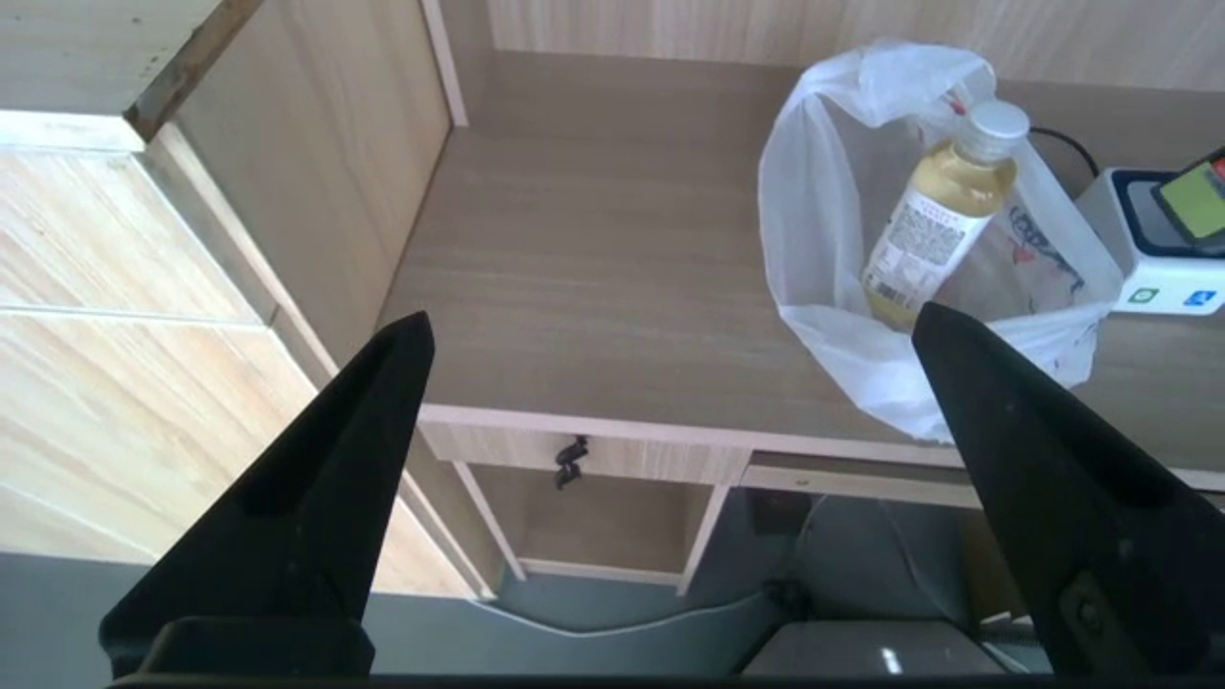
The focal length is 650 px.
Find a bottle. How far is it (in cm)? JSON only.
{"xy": [963, 178], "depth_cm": 40.4}
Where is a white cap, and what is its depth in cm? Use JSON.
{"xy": [992, 131], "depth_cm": 38.0}
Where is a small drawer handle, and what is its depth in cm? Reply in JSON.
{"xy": [567, 475], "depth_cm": 51.7}
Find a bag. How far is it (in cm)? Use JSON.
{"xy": [877, 102], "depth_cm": 51.9}
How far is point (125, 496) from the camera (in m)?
0.68
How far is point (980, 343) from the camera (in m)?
0.11
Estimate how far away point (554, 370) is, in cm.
48.4
